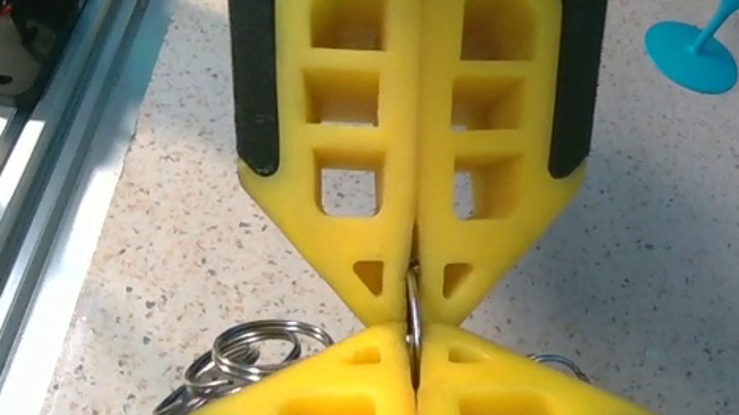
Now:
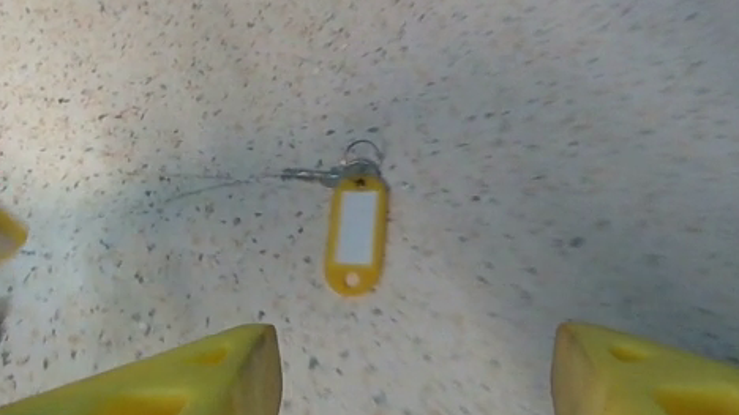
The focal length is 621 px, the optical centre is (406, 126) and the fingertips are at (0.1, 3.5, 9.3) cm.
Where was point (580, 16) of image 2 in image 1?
[707, 141]
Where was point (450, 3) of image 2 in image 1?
[634, 88]
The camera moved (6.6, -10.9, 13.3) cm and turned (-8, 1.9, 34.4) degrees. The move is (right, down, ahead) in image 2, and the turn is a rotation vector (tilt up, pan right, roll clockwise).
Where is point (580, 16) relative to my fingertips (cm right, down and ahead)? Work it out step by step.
Same point in image 1: (707, 141)
Lens distortion: small
With the camera's turn undone = (707, 141) rotated by (8, -1.9, -34.4) degrees = (621, -110)
Disparity in y = -110 - 16 = -126 px
Pixels from centre = -110 - 126 = -236 px
Depth = (focal length * move down - pixels from centre * move ahead) / disparity = (621 * (-10.9) - (-236) * 13.3) / (-126) = (-6768.9 - (-3138.8)) / (-126) = -3630.1 / (-126) = 28.8 cm
Right of the camera = (x - centre x) * depth / focal length = (580 - 406) * 28.8 / 621 = 8.1 cm
Down from the camera = (y - centre y) * depth / focal length = (16 - 126) * 28.8 / 621 = -5.1 cm
Offset = (right, down, depth) - fingertips = (8.1, -5.1, 28.8) - (0.1, 3.5, 9.3) = (8.0, -8.6, 19.5) cm
Would closing now pinch that exact spot? no
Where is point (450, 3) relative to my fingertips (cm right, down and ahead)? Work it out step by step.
Same point in image 1: (634, 88)
Lens distortion: small
With the camera's turn undone = (634, 88) rotated by (8, -1.9, -34.4) degrees = (531, -115)
Disparity in y = -115 - 3 = -118 px
Pixels from centre = -115 - 126 = -241 px
Depth = (focal length * move down - pixels from centre * move ahead) / disparity = (621 * (-10.9) - (-241) * 13.3) / (-118) = (-6768.9 - (-3205.3)) / (-118) = -3563.6 / (-118) = 30.2 cm
Right of the camera = (x - centre x) * depth / focal length = (450 - 406) * 30.2 / 621 = 2.1 cm
Down from the camera = (y - centre y) * depth / focal length = (3 - 126) * 30.2 / 621 = -6.0 cm
Offset = (right, down, depth) - fingertips = (2.1, -6.0, 30.2) - (0.1, 3.5, 9.3) = (2.0, -9.5, 20.9) cm
Would closing now pinch that exact spot? no
